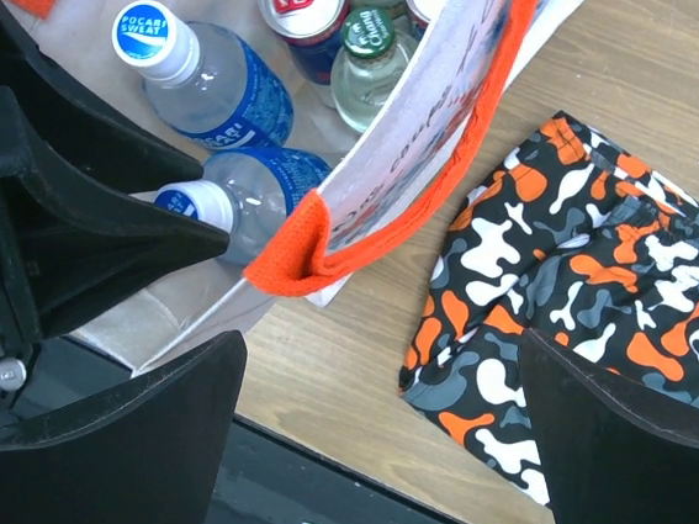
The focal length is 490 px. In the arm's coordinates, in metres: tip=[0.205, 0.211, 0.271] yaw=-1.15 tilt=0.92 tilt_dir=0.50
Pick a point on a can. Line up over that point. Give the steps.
Can: pixel (305, 11)
Going straight down, the gripper lands at: (420, 315)
Error right in the picture ~ -0.058 m
Error up in the picture ~ 0.181 m
Picture right, in the arm's axes = (cos(yaw), sin(yaw)) = (cos(-1.15), sin(-1.15)) = (0.408, -0.913)
Picture up, in the arm's axes = (-sin(yaw), cos(yaw)) = (0.913, 0.408)
Move = error right * picture right + error up * picture up = -0.058 * (0.408, -0.913) + 0.181 * (0.913, 0.408) = (0.142, 0.127) m
Goal = tip + move = (0.205, 0.211) + (0.142, 0.127) = (0.347, 0.338) m
Length of the move = sqrt(0.142**2 + 0.127**2) = 0.191 m
Lined up already (within 0.02 m)? 0.191 >= 0.02, so no
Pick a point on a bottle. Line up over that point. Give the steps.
Bottle: pixel (376, 53)
Going straight down, the gripper lands at: (420, 315)
Error right in the picture ~ -0.012 m
Error up in the picture ~ 0.136 m
Picture right, in the arm's axes = (cos(yaw), sin(yaw)) = (cos(-1.15), sin(-1.15)) = (0.408, -0.913)
Picture up, in the arm's axes = (-sin(yaw), cos(yaw)) = (0.913, 0.408)
Move = error right * picture right + error up * picture up = -0.012 * (0.408, -0.913) + 0.136 * (0.913, 0.408) = (0.119, 0.066) m
Goal = tip + move = (0.205, 0.211) + (0.119, 0.066) = (0.324, 0.277) m
Length of the move = sqrt(0.119**2 + 0.066**2) = 0.136 m
Lined up already (within 0.02 m)? 0.136 >= 0.02, so no
